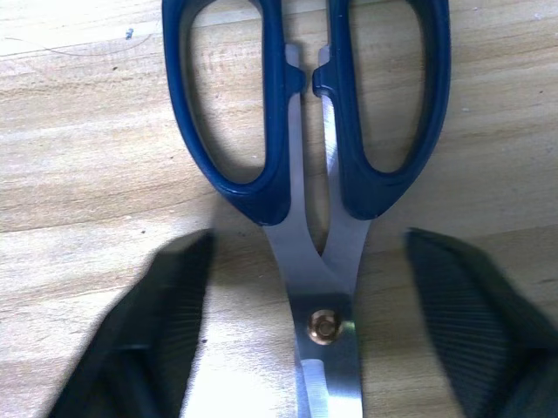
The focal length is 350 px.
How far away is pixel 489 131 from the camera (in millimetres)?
108

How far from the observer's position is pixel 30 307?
109mm

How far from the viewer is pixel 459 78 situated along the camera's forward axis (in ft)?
0.358

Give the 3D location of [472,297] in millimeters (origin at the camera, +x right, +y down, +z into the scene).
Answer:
(39, 18, 68)

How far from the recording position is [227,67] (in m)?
0.112

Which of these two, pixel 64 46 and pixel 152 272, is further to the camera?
pixel 64 46

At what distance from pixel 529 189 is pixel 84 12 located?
0.518ft

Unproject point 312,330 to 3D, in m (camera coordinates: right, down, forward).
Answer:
(0.010, 0.034, 0.095)

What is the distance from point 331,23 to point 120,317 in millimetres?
99

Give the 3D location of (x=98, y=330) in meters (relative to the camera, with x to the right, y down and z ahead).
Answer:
(-0.035, 0.023, 0.065)

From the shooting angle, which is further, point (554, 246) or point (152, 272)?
point (554, 246)

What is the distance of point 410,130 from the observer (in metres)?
0.109

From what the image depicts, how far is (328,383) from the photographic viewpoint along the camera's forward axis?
9.6cm

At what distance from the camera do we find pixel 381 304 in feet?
0.335

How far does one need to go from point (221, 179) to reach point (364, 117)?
49 mm

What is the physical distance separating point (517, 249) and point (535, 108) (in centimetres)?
4.6

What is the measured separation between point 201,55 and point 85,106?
0.043 meters

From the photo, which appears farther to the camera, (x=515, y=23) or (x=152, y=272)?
(x=515, y=23)

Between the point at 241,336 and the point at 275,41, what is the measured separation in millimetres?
90

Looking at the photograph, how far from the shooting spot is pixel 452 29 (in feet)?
0.360

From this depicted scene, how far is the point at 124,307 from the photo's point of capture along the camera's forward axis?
0.068m
